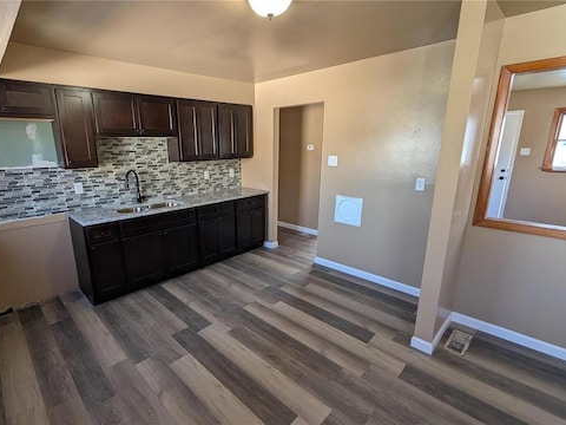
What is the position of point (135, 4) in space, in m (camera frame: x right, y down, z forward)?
(-0.93, -1.30, 1.66)

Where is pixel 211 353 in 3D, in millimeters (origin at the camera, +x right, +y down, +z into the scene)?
(-565, 1086, 2124)

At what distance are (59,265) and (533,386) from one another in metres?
4.05

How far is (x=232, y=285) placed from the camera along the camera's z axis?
316 centimetres

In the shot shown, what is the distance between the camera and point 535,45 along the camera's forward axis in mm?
2215

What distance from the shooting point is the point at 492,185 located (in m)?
2.51

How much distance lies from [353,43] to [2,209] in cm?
348

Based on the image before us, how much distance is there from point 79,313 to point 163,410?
4.83 ft

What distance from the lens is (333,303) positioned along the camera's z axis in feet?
9.55

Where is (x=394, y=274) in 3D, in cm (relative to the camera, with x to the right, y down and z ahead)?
(120, 68, 328)

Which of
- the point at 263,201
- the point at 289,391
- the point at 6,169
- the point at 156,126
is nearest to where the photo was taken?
the point at 289,391

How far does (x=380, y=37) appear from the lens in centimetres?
244

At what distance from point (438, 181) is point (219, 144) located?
265cm

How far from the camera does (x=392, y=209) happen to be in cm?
316

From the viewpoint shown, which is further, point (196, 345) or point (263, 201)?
point (263, 201)

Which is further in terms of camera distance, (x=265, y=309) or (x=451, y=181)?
(x=265, y=309)

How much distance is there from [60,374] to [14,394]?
25 cm

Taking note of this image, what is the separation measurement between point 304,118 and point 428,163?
2463 mm

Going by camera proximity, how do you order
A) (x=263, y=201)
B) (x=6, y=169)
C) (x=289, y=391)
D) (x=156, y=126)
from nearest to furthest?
(x=289, y=391) → (x=6, y=169) → (x=156, y=126) → (x=263, y=201)

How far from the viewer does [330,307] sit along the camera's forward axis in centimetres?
285

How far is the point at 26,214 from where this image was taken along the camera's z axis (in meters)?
2.43

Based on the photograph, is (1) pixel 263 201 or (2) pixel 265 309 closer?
(2) pixel 265 309

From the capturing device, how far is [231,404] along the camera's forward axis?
173 cm
